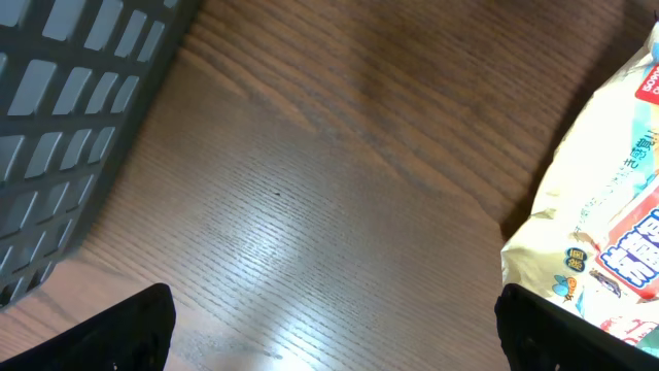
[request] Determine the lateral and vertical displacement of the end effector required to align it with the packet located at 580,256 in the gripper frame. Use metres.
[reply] Move 0.165 meters to the right and 0.066 meters down.
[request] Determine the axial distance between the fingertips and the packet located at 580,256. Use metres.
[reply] About 0.106 meters along the axis.
